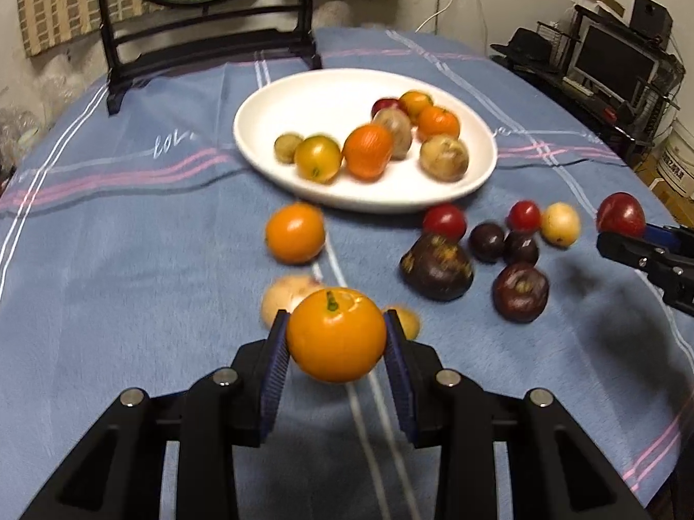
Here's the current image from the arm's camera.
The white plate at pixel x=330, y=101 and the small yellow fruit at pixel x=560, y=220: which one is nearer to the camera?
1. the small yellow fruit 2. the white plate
1. the small yellow fruit
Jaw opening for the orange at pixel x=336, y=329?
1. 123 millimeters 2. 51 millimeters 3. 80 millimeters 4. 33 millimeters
4. 33 millimeters
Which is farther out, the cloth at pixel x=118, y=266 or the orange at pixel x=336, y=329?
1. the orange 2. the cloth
2. the cloth
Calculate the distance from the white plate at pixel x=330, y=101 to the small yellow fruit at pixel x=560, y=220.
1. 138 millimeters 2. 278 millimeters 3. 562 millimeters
2. 278 millimeters
